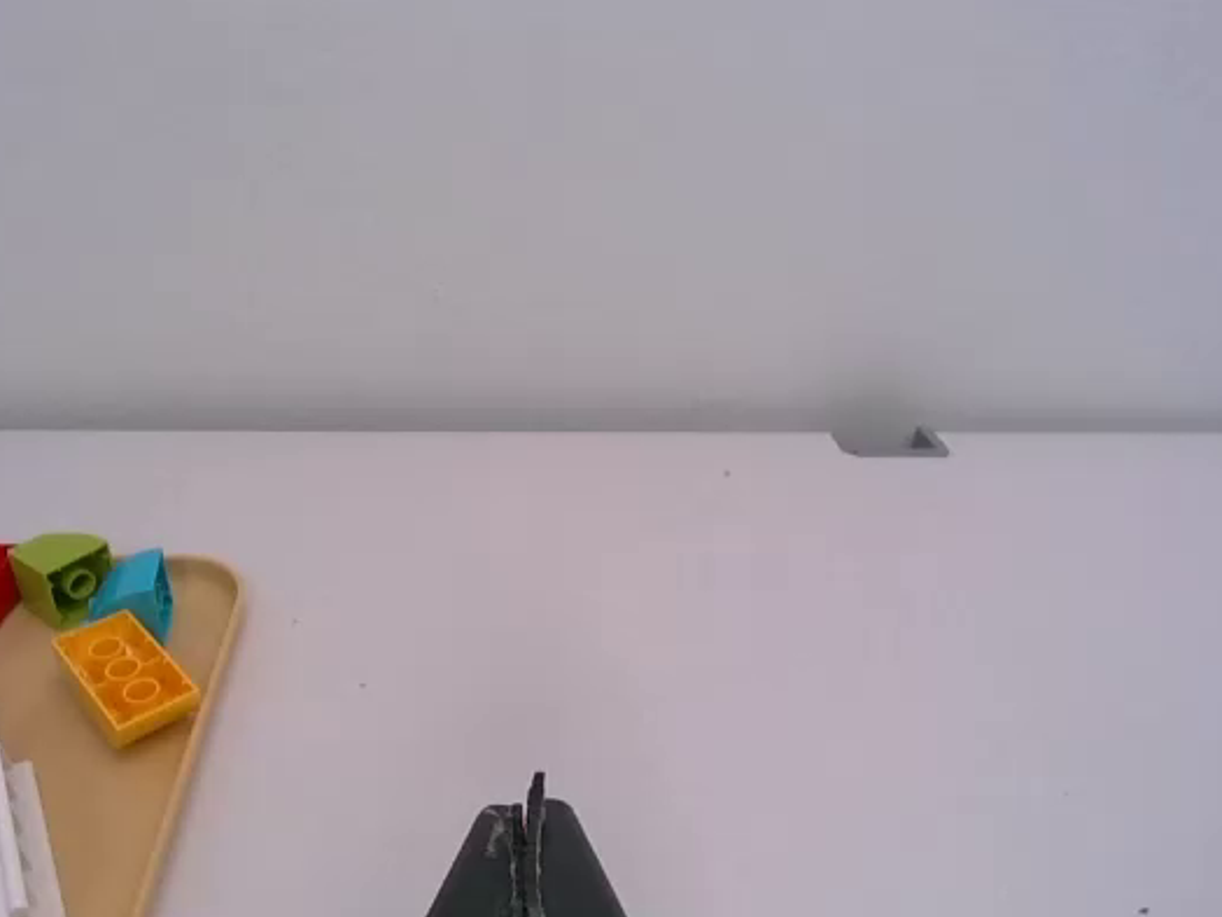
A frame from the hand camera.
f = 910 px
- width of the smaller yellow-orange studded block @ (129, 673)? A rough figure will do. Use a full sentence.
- Width-wise, the smaller yellow-orange studded block @ (129, 673) comes in at 3 centimeters.
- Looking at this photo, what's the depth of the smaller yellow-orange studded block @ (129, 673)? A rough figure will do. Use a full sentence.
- In this image, the depth of the smaller yellow-orange studded block @ (129, 673) is roughly 35 centimeters.
